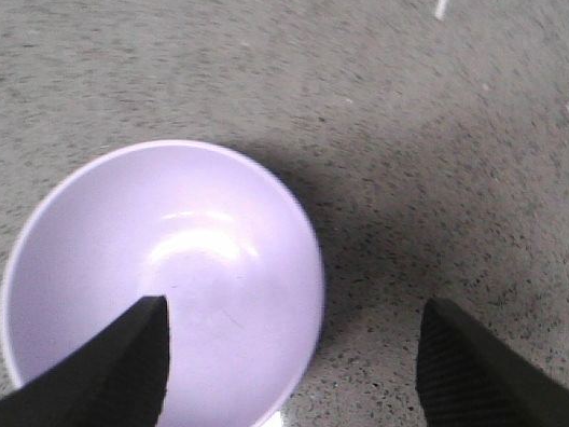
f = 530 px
Q1. Find the distance between the surface at (204,269) and the camera. In centimetres, please.
A1. Approximately 27.6 cm.

Q2. Does the surface at (292,205) sit beyond the 11 cm mark from the camera? (yes/no)
A2. Yes.

Q3. How far does the surface at (363,340) lie from the point of view of this shot, in centimetres?
A3. Approximately 26.7 cm.

Q4. In terms of depth, which comes first from the camera: the surface at (140,326) or the surface at (189,303)?
A4. The surface at (140,326).

Q5. For the log: distance between the surface at (189,303) and the surface at (363,340), in centimetres?
A5. Approximately 9.0 cm.

Q6. Checking: how far is the surface at (436,317) from my camera right now, in centimetres?
A6. Approximately 10.7 cm.

